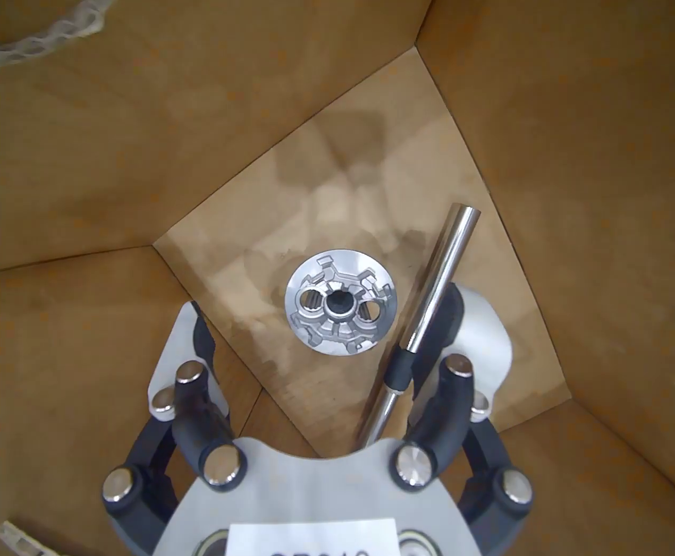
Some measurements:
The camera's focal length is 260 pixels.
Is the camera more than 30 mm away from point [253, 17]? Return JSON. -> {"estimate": true}
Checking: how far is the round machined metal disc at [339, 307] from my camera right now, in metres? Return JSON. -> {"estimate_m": 0.137}
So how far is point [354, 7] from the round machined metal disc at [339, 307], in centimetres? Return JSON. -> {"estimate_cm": 12.8}
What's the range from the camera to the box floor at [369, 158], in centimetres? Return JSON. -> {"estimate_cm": 16.9}
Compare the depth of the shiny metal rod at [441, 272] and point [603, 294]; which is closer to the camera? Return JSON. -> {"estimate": "point [603, 294]"}
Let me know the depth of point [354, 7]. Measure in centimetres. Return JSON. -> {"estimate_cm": 9.0}
